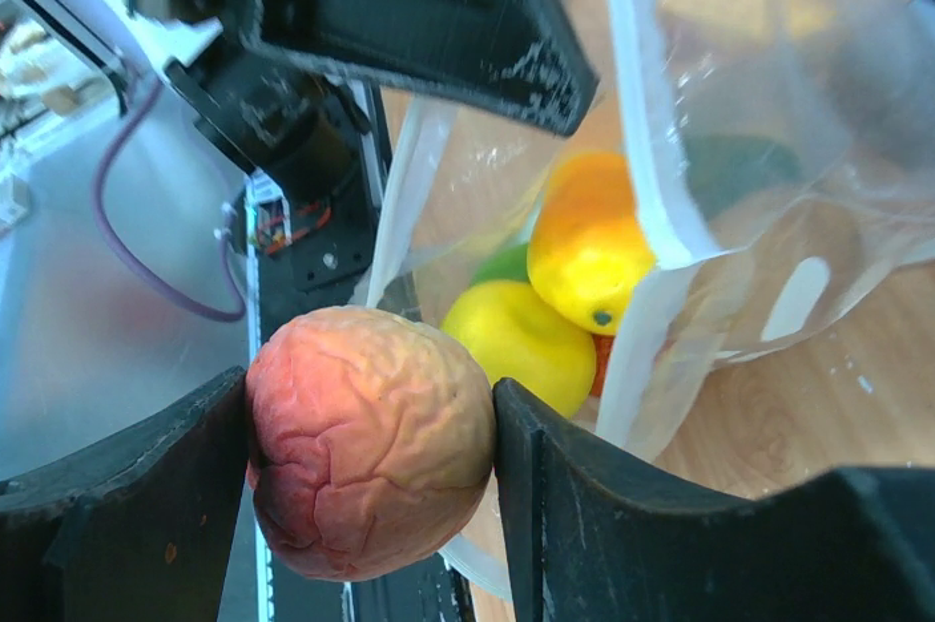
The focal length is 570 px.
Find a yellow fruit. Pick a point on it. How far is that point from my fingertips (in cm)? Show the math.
Where the fingertips would meet: at (371, 385), depth ≈ 14.9 cm
Yellow fruit: at (527, 346), depth ≈ 24.1 cm
Ahead = object depth - fingertip depth = 24.1 - 14.9 = 9.2 cm
Right of the fingertips ≈ 6.2 cm
Down from the fingertips ≈ -0.5 cm
Straight-line distance = √(ahead² + right² + down²) = √(9.2² + 6.2² + (-0.5)²) = 11.1 cm
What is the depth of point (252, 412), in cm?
13.1
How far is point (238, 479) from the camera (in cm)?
13.2
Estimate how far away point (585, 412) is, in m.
0.264
